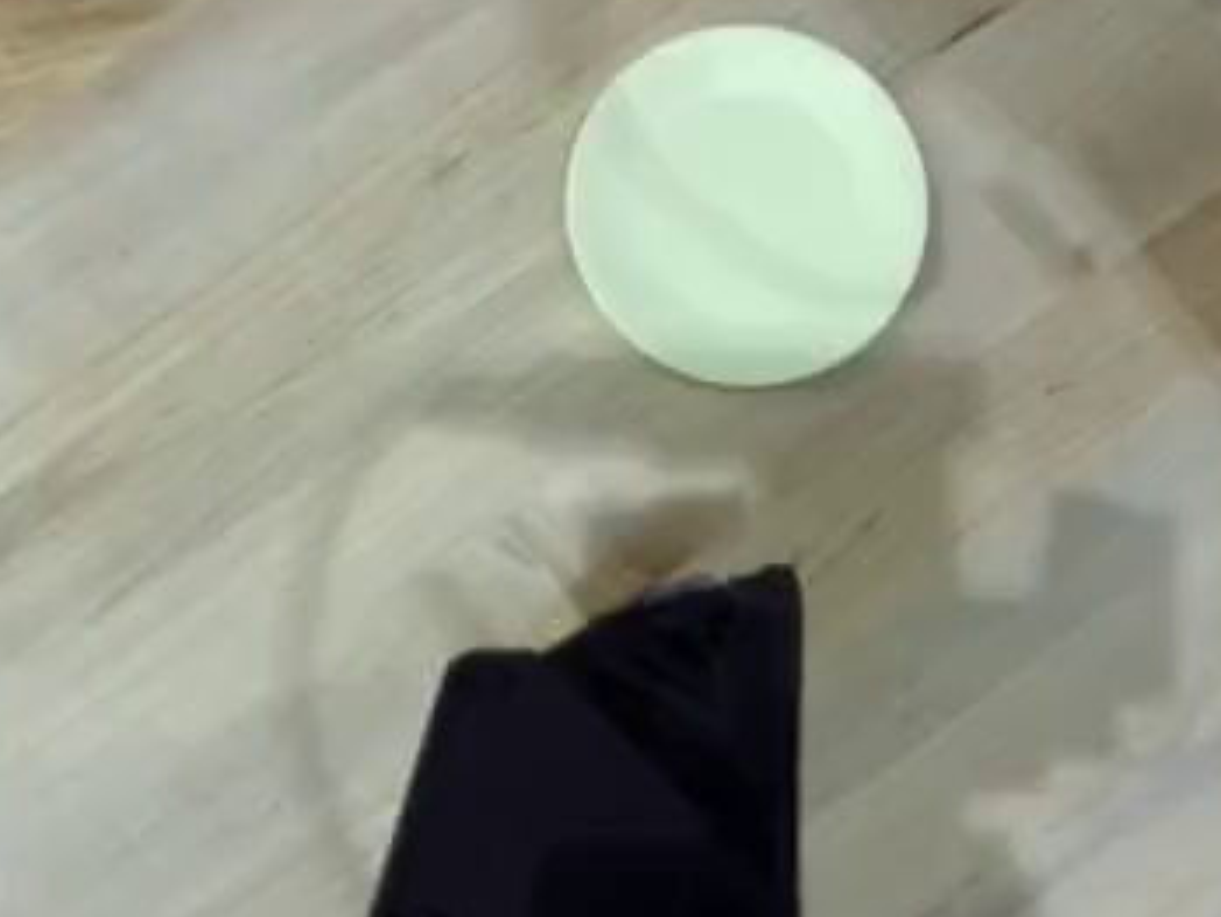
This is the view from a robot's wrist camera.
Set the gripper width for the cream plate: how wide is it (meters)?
0.117 m.
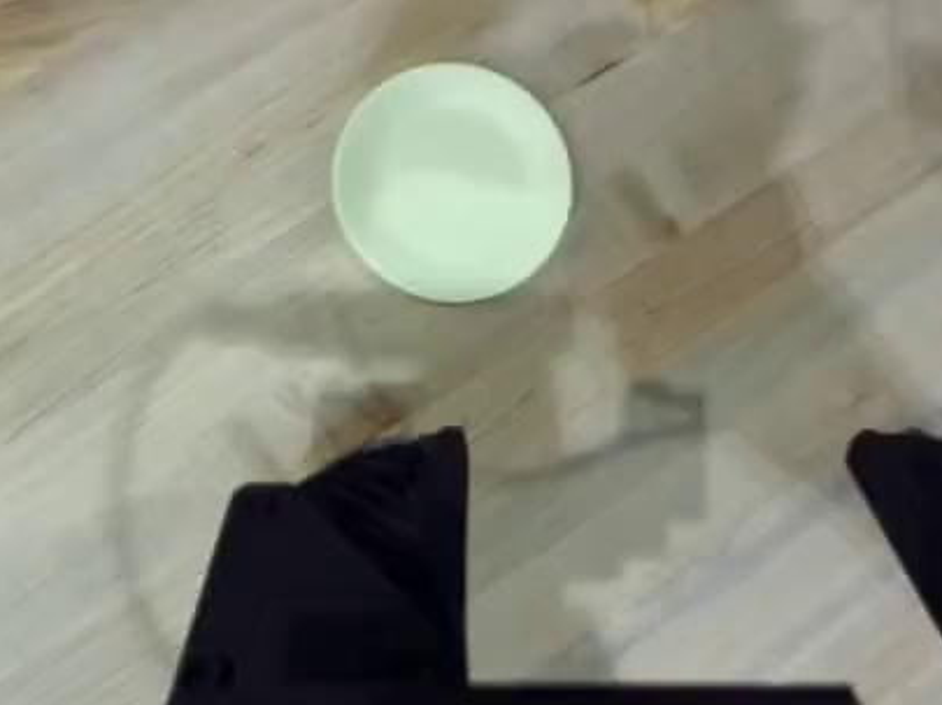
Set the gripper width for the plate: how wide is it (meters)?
0.116 m.
